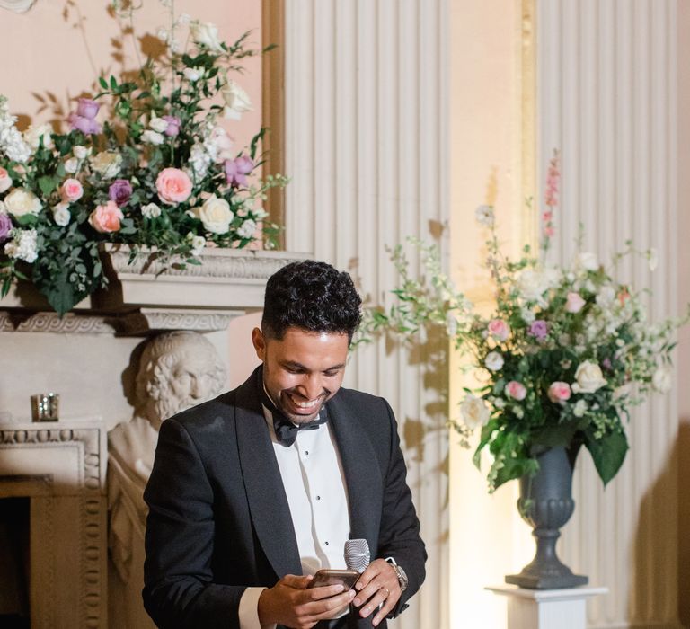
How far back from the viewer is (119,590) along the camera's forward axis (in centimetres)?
357

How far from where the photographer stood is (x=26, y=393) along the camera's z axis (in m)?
3.54

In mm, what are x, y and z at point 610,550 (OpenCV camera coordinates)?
(1062, 943, 4586)

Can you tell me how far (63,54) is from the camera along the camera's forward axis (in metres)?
3.90

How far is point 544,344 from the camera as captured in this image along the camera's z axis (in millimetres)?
3904

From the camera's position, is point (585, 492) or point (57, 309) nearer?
point (57, 309)

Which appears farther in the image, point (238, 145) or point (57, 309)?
point (238, 145)

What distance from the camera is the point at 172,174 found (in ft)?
10.9

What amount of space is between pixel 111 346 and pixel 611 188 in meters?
2.22

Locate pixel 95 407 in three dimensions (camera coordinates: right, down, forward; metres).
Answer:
(-0.78, 0.29, 3.60)

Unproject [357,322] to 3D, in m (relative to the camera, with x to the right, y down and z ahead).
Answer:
(0.02, 0.01, 2.16)

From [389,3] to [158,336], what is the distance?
1659mm

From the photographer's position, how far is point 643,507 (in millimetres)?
4660

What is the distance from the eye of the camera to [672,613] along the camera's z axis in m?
4.65

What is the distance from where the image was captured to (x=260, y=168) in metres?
4.23

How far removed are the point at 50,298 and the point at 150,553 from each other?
1279 mm

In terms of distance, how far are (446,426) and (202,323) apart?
121 cm

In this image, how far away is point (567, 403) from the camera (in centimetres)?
382

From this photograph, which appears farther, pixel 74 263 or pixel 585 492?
pixel 585 492

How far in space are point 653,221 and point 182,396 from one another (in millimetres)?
2305

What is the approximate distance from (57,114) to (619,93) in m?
2.30
